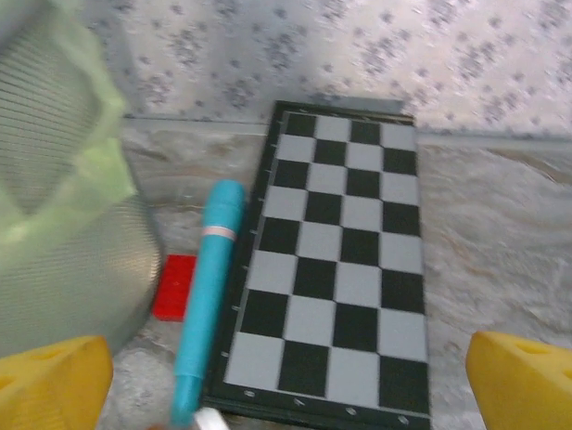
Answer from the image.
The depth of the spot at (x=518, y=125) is 0.499 meters.
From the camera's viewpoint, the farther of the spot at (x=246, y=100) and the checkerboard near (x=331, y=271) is the spot at (x=246, y=100).
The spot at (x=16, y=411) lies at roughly 0.063 meters from the camera.
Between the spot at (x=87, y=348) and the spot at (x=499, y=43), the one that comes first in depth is the spot at (x=87, y=348).
